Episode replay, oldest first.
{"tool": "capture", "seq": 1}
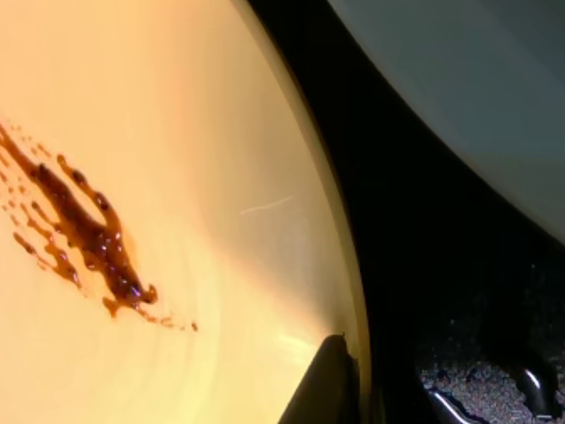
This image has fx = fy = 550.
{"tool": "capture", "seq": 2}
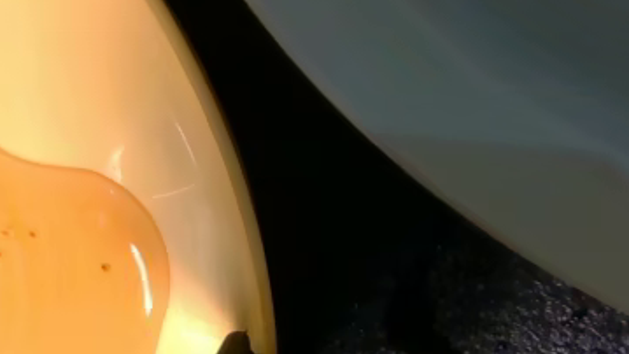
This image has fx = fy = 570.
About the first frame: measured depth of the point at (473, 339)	9.0 cm
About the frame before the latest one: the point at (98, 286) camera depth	11.4 cm
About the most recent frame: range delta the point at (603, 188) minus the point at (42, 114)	-2.3 cm
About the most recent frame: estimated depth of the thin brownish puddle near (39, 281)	9.5 cm
